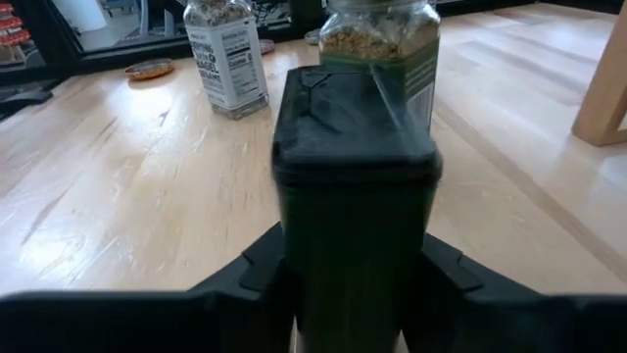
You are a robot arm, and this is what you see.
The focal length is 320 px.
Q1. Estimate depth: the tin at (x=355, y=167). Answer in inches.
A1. Around 2.1 inches.

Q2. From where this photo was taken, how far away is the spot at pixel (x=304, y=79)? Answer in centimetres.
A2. Around 8.7 centimetres.

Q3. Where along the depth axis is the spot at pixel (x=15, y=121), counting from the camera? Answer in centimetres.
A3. Around 33.3 centimetres.

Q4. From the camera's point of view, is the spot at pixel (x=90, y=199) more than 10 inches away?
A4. No.

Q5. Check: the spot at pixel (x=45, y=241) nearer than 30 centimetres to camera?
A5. Yes.

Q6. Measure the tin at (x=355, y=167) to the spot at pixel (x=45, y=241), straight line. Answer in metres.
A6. Around 0.198 metres.

